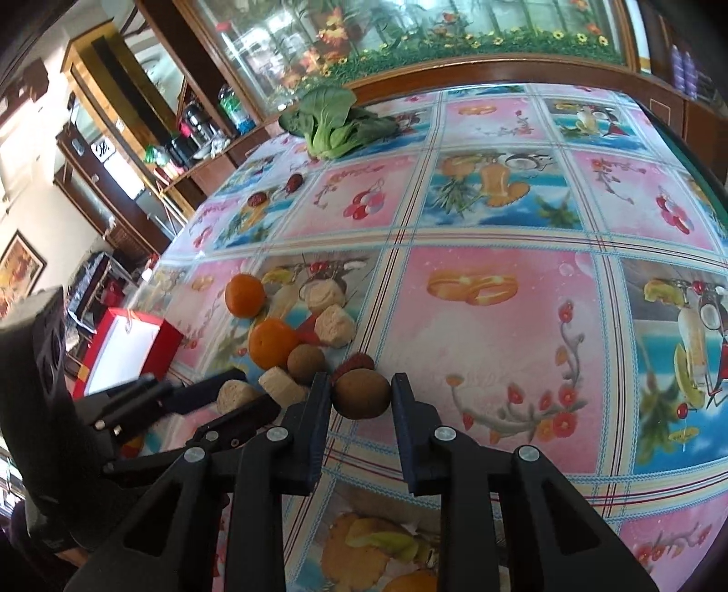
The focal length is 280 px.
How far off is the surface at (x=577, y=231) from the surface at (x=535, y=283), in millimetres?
59 mm

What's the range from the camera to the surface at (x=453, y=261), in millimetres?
169 mm

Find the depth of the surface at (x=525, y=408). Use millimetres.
107 mm

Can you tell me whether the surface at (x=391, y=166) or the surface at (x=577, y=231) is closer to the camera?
The surface at (x=577, y=231)

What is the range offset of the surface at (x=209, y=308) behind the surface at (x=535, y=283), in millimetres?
121 mm

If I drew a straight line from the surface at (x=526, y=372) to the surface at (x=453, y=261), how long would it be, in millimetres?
84 mm

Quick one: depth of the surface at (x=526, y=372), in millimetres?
116 mm

